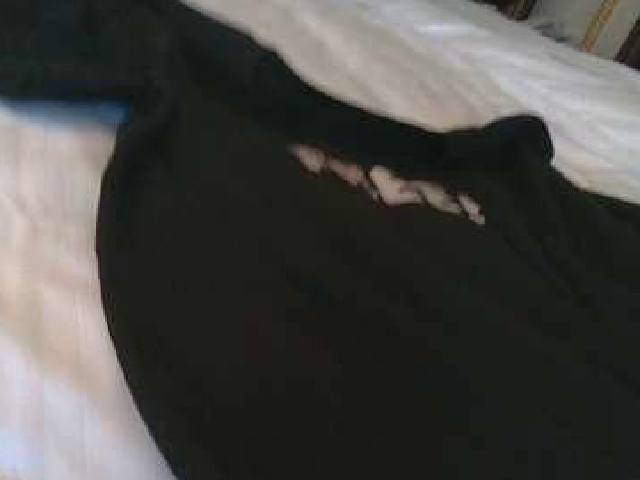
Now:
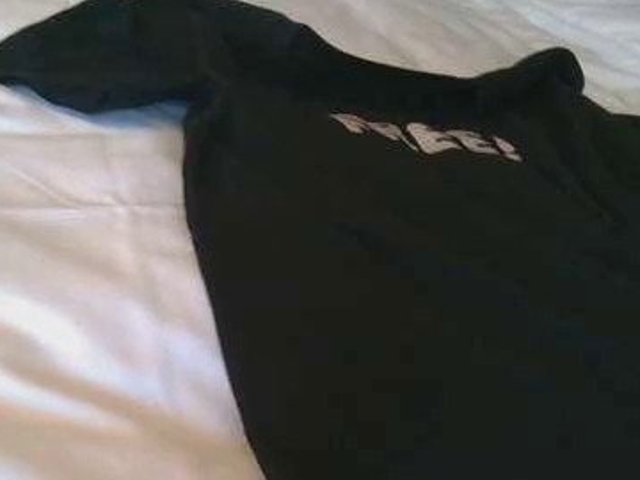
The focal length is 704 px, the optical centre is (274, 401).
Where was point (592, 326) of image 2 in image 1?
[552, 420]
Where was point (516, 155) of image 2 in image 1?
[480, 218]
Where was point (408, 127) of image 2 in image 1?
[370, 172]
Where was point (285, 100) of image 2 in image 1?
[241, 124]
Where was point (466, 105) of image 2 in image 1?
[434, 160]
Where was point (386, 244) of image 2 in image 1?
[332, 299]
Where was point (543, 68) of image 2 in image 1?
[514, 134]
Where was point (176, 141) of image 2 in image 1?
[104, 148]
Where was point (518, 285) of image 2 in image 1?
[474, 363]
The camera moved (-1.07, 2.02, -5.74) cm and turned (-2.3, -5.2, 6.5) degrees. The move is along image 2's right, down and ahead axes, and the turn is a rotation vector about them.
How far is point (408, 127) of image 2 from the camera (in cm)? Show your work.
In image 1: (370, 172)
Lens distortion: small
With the camera's turn undone = (370, 172) rotated by (2.3, 5.2, -6.5) degrees = (409, 123)
Disparity in y = 123 − 127 = -4 px, too small to triangulate
Depth by eye ≈ 58.0 cm
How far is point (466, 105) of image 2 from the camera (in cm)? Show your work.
In image 1: (434, 160)
Lens distortion: small
With the camera's turn undone = (434, 160) rotated by (2.3, 5.2, -6.5) degrees = (474, 101)
Disparity in x = 474 − 466 = 8 px, too small to triangulate
Depth by eye ≈ 64.1 cm
